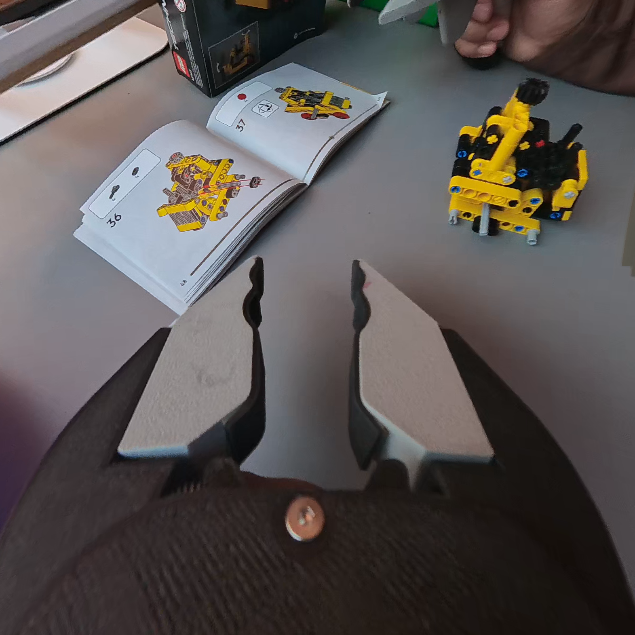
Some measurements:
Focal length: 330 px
the surface at (405, 231) to the surface at (337, 175) dist (centimeters) = 7
the surface at (114, 176) distance from the surface at (408, 429) (centimeters) = 23
farther one between the surface at (114, 176) and the surface at (600, 164) = surface at (600, 164)
the surface at (337, 175) depth estimate (centimeters) = 23
lens-to-surface at (405, 231) distance (centimeters) = 21
the surface at (408, 429) depth (centimeters) = 7
3D distance between the surface at (388, 166) and the surface at (566, 236) (centimeters) = 12
depth of the surface at (566, 236) (centimeters) = 21
